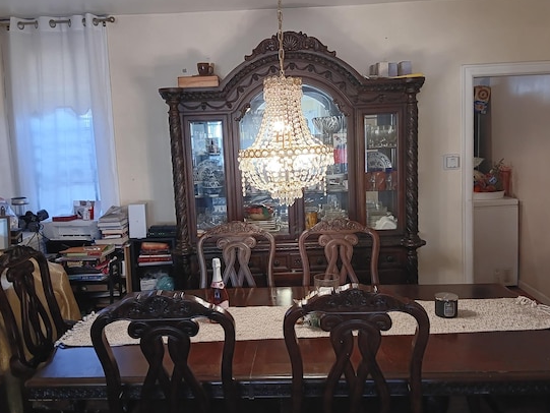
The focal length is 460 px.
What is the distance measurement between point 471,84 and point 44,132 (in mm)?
3161

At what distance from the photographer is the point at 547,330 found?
1784 millimetres

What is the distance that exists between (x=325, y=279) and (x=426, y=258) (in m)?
1.69

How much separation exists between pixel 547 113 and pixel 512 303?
2.29 meters

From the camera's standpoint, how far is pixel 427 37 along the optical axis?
327cm

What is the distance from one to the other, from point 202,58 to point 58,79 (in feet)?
3.52

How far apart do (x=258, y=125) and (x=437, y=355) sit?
6.62 ft

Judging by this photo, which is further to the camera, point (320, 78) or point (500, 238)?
point (500, 238)

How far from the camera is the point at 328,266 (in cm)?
254

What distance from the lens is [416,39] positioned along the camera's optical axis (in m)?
3.28

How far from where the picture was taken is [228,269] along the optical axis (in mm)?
2562

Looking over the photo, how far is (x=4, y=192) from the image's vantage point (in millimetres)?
3398

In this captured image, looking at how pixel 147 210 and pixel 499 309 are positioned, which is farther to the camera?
pixel 147 210

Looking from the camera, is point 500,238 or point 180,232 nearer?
point 180,232

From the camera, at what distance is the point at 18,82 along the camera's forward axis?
3353 millimetres

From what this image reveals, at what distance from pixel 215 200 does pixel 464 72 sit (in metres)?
2.03

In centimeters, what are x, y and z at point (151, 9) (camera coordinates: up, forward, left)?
(140, 323, 87)

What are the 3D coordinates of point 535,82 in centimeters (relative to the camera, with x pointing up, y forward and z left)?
(105, 380, -221)

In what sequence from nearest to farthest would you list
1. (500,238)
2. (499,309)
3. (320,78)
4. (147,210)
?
(499,309) → (320,78) → (147,210) → (500,238)

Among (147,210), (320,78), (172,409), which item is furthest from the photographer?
(147,210)

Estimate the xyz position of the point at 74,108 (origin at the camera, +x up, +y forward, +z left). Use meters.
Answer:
(0.73, 3.39, 1.48)

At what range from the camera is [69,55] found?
3.35m

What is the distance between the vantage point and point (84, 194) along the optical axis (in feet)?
11.4
